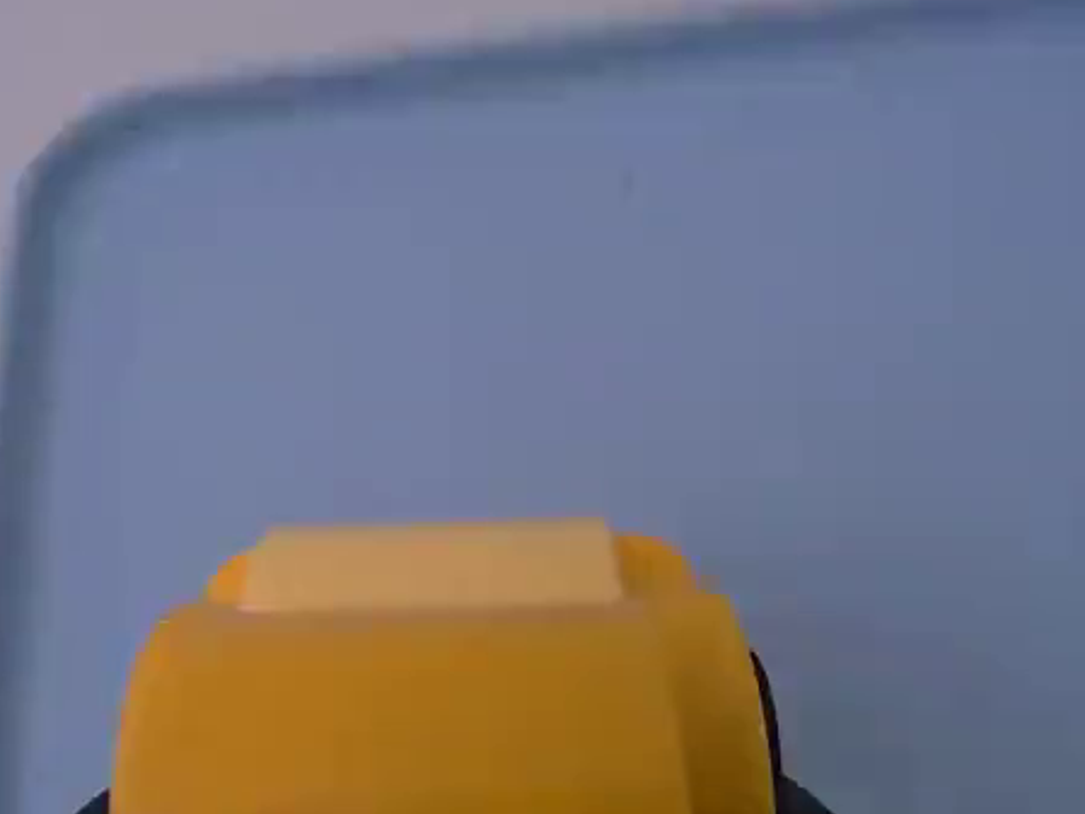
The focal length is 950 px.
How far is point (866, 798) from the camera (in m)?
0.15
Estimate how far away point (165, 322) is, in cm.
20.4
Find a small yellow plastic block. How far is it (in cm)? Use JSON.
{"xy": [441, 791], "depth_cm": 6.7}
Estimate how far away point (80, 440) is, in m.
0.19
